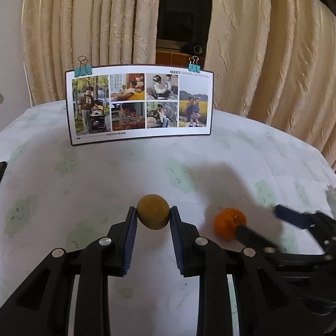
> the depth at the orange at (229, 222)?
About 155 mm
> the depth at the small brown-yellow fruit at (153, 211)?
About 110 mm
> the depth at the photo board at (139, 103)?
About 270 mm
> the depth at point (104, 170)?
About 224 mm
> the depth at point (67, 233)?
About 143 mm
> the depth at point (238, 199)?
About 219 mm
